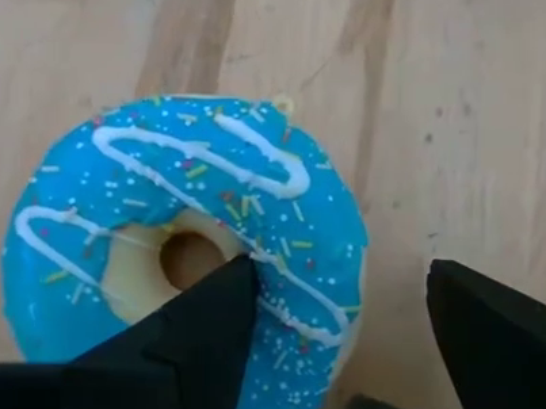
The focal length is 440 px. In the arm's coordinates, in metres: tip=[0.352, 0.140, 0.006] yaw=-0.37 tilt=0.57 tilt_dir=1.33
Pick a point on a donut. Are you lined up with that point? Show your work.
Donut: pixel (193, 259)
Spot straight below the gripper: (339, 273)
Error right in the image ≈ -0.038 m
Error up in the image ≈ 0.004 m
Image right, in the arm's axes = (cos(yaw), sin(yaw)) = (cos(-0.37), sin(-0.37)) = (0.932, -0.362)
Image up, in the arm's axes = (-sin(yaw), cos(yaw)) = (0.362, 0.932)
Move = error right × image right + error up × image up = -0.038 × (0.932, -0.362) + 0.004 × (0.362, 0.932) = (-0.034, 0.017) m
Goal = tip + move = (0.352, 0.140) + (-0.034, 0.017) = (0.318, 0.157) m
Length of the move = √((-0.034)² + 0.017²) = 0.038 m
Lined up (within 0.02 m)? 0.038 ≥ 0.02, so no
